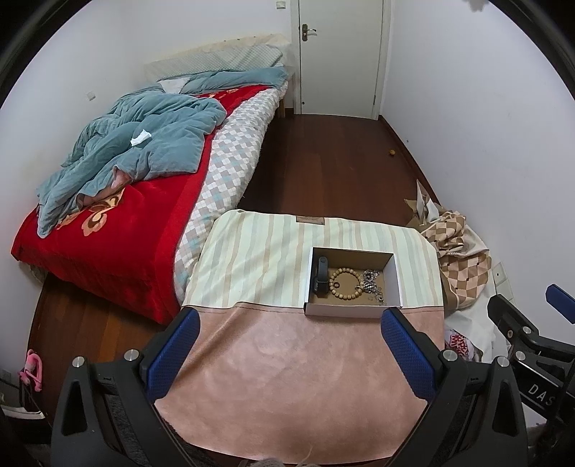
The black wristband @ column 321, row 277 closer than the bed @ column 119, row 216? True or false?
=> True
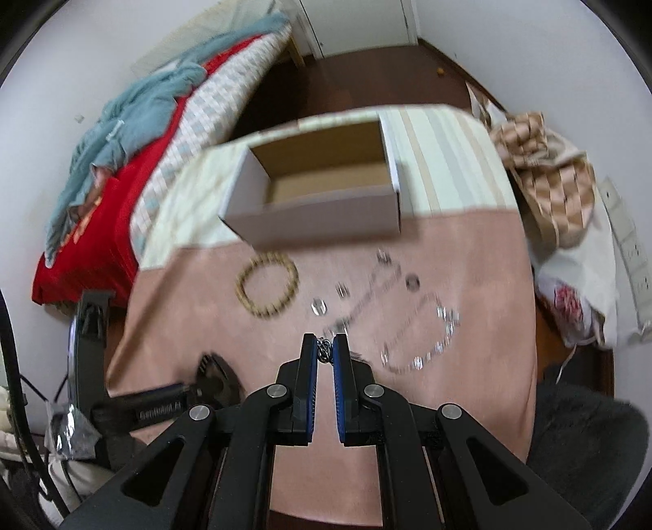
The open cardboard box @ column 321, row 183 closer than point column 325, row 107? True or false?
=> True
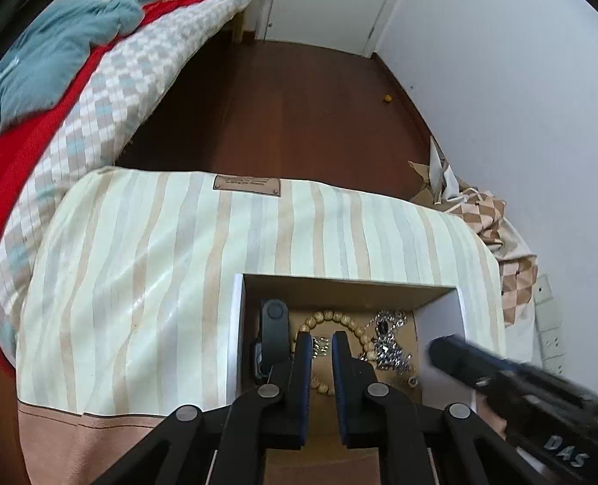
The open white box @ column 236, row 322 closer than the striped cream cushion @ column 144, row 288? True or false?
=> True
